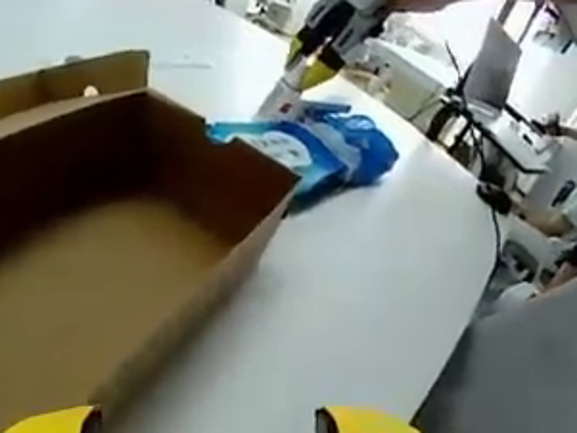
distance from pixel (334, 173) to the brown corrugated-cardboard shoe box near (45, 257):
33.4cm
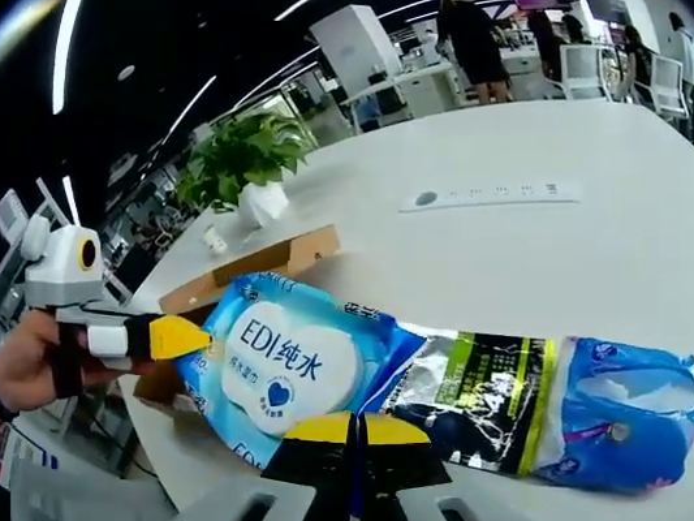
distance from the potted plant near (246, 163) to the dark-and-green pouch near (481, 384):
64.5cm
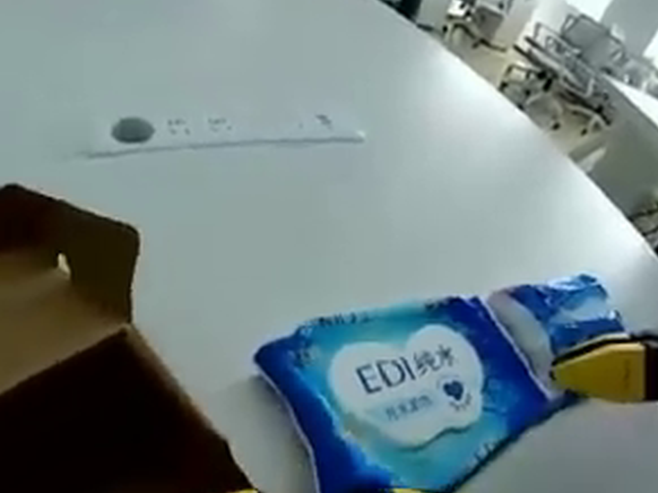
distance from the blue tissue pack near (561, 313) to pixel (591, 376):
14.2cm
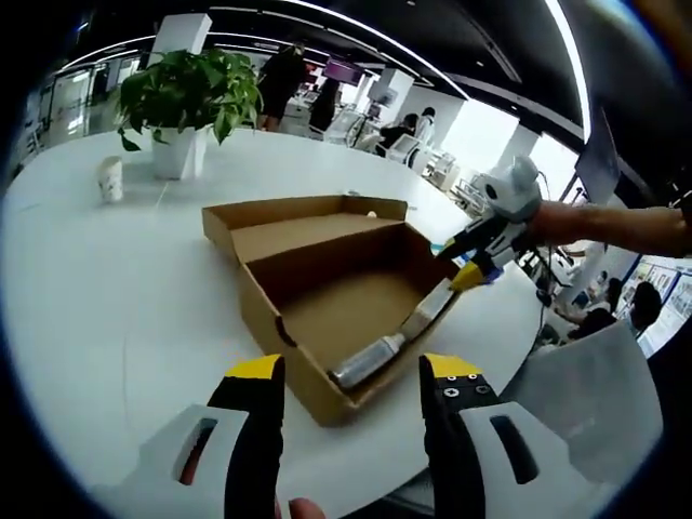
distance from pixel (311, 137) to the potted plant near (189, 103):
258.3cm
